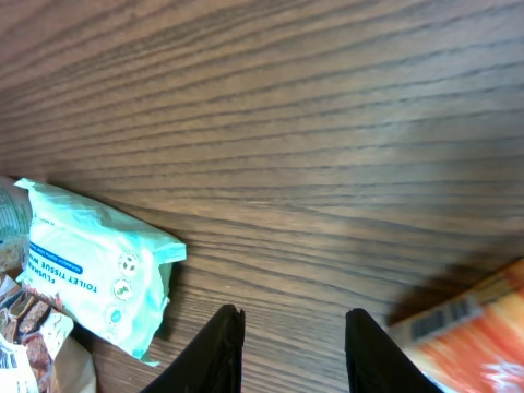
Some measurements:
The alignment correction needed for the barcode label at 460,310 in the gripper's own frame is 61 mm to the right and 26 mm down.
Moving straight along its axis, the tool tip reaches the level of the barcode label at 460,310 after 34 mm.
